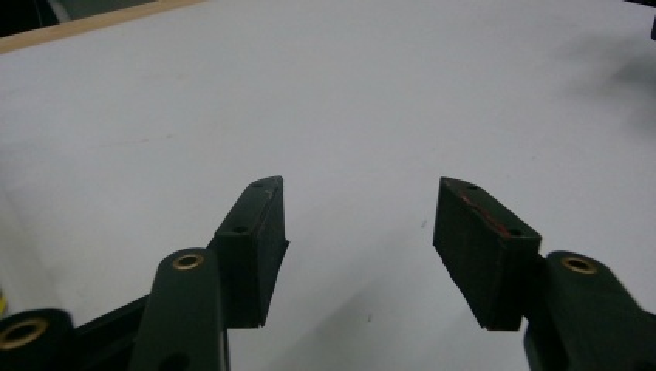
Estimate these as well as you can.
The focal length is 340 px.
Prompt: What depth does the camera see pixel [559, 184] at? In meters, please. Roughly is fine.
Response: 0.18 meters.

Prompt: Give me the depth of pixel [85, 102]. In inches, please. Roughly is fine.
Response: 9 inches.

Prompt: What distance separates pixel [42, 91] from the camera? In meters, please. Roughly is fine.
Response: 0.24 meters.

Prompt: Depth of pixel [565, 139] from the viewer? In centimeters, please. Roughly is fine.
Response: 21 centimeters.

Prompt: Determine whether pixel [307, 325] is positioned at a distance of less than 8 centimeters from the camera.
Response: No.

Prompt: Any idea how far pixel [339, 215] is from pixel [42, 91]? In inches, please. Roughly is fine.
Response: 9 inches.

